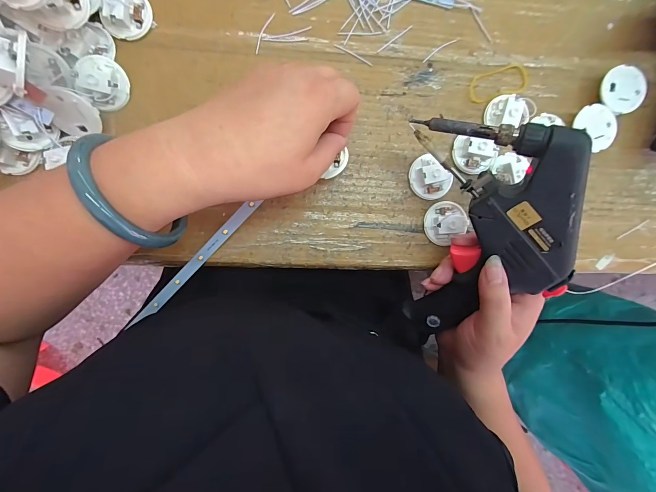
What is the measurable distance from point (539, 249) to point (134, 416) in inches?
9.87

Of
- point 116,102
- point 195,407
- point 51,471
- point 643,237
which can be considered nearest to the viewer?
point 51,471

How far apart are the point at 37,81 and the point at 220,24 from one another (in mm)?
138

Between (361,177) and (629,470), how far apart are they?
1.867ft

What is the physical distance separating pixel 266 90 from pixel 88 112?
0.160 m

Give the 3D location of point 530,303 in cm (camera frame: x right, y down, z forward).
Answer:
(15.6, 4.4, 23.9)

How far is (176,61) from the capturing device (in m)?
0.260

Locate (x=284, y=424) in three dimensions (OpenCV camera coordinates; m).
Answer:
(-0.022, 0.091, 0.161)

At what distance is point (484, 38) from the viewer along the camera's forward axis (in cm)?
27.0

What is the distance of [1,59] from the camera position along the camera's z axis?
0.195 metres

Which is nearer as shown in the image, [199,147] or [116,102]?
[199,147]

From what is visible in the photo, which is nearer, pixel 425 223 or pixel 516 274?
pixel 516 274

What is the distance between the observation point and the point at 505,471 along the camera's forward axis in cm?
18.1

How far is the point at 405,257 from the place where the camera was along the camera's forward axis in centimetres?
28.1

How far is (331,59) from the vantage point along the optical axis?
26.3 cm

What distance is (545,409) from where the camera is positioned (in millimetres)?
591

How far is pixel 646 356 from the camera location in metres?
0.493

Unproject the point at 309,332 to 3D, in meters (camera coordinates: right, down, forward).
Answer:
(-0.012, 0.055, 0.202)

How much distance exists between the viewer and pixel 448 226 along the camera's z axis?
26.4 centimetres

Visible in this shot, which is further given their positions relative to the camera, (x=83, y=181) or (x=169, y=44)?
(x=169, y=44)

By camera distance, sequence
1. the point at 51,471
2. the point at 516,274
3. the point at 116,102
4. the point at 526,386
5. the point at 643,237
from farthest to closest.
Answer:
the point at 526,386 → the point at 643,237 → the point at 116,102 → the point at 516,274 → the point at 51,471

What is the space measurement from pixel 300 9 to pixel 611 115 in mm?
277

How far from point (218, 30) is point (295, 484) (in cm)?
31.6
